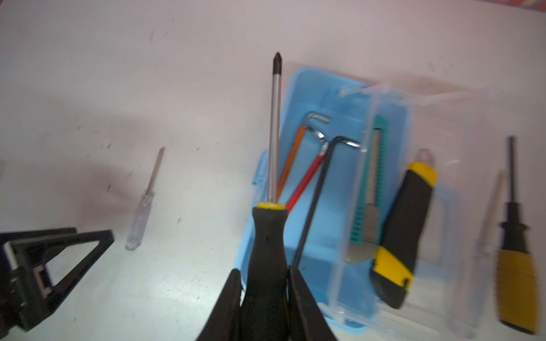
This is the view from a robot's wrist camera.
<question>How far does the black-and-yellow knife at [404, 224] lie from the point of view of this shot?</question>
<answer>19.6 centimeters</answer>
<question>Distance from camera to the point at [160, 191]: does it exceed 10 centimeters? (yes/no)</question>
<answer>yes</answer>
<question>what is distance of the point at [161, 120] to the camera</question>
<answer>32.1 centimeters</answer>
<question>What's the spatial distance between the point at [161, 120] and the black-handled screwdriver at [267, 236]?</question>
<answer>30.2 centimeters</answer>
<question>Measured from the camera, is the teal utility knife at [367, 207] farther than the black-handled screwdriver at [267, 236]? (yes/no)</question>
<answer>yes</answer>
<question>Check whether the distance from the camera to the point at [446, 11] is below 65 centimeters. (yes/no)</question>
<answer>yes</answer>
